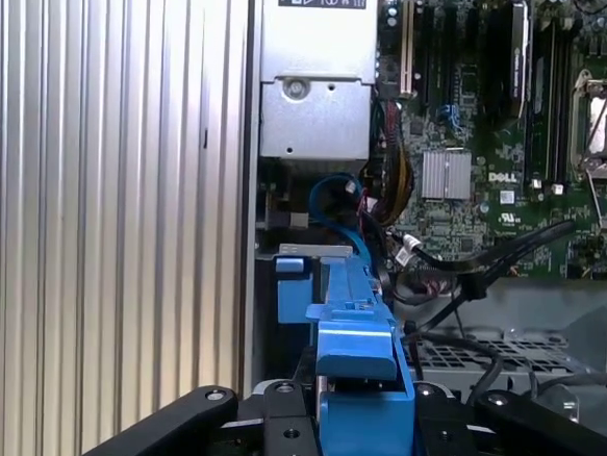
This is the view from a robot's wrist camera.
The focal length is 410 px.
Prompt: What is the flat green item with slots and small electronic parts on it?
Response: It is a computer motherboard.

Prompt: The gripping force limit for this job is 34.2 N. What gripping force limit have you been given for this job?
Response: The gripping force limit is 34.2 N.

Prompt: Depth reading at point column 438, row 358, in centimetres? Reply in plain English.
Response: The image puts point column 438, row 358 at a depth of 32.7 cm.

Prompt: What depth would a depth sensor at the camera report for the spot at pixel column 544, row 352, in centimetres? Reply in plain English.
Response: In camera coordinates, the spot at pixel column 544, row 352 has a depth of 34.6 cm.

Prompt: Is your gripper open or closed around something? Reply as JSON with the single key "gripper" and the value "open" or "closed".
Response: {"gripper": "closed"}

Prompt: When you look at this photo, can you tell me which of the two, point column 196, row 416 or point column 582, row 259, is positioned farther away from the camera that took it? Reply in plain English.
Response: Depth comparison of point column 196, row 416 and point column 582, row 259: the farther is point column 582, row 259.

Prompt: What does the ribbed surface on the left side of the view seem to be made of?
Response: The ribbed surface seems to be made of metal.

